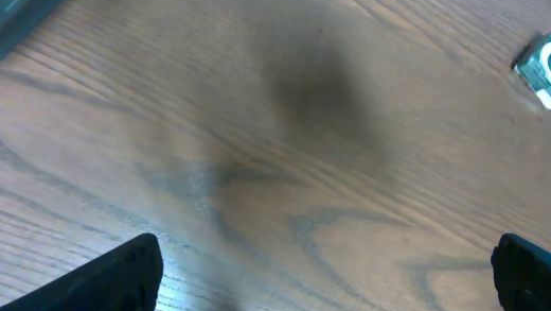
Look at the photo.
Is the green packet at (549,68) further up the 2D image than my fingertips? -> Yes.
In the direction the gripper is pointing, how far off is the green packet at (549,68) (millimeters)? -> Roughly 293 millimeters.
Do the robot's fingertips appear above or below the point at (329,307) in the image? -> Above.
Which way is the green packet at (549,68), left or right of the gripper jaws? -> right
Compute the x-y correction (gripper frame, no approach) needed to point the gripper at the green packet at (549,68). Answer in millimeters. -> Right 243 millimeters, down 28 millimeters.
